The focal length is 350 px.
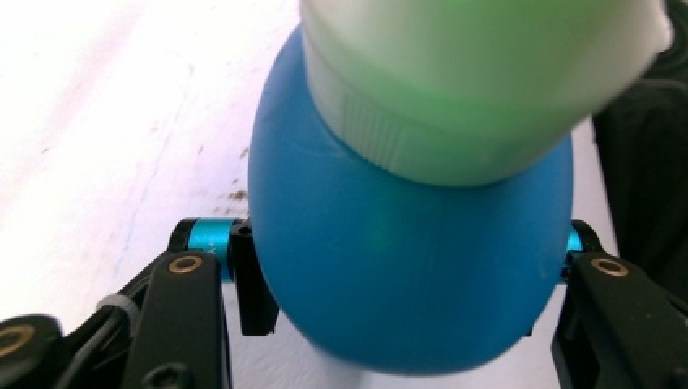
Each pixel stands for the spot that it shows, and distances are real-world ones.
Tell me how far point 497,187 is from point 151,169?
9.09 inches

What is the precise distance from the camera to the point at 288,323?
0.643 feet

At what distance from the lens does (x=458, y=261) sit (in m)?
0.064

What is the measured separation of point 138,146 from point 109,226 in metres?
0.058

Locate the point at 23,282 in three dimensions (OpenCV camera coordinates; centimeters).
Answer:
(-18.4, 5.1, 20.1)

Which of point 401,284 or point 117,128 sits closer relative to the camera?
point 401,284

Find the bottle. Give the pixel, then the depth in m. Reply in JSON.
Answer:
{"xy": [406, 268], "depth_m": 0.064}

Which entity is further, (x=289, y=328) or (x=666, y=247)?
(x=666, y=247)

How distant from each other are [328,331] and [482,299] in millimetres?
30

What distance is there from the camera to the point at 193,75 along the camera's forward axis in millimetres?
269

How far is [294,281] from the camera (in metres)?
0.070

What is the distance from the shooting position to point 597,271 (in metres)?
0.072

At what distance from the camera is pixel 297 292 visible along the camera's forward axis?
0.229ft

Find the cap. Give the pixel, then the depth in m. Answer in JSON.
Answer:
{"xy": [477, 80], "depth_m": 0.044}

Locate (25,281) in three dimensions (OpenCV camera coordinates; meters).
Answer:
(-0.184, 0.050, 0.202)

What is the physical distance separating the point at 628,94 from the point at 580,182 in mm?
95

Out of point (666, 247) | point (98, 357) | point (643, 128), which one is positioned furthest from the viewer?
point (643, 128)

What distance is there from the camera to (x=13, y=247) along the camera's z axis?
0.687 ft

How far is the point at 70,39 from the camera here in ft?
0.922
